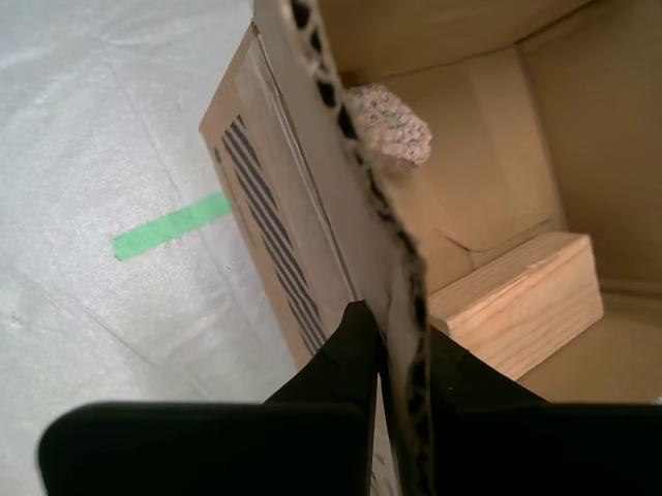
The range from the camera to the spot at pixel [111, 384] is 0.204 meters.
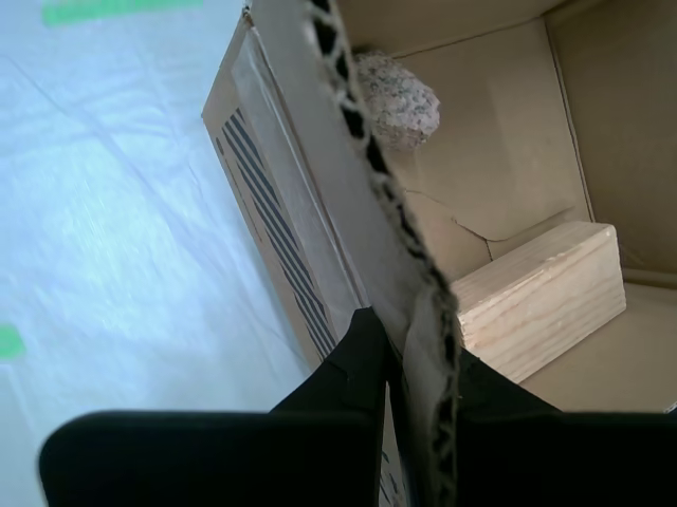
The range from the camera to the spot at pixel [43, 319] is 0.199 meters.
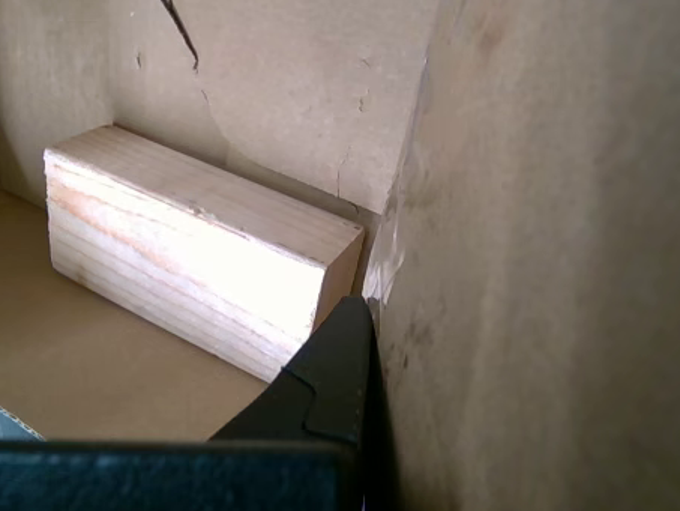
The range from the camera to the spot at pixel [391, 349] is 0.081 meters.
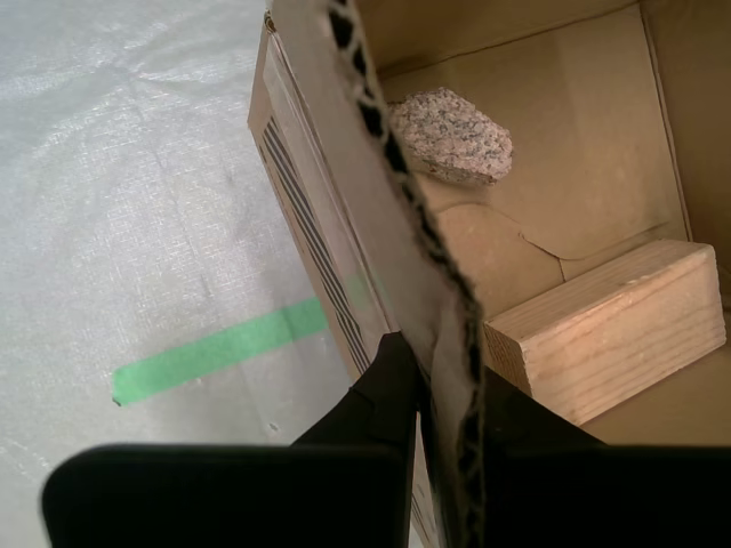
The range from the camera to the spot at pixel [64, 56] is 0.208 meters.
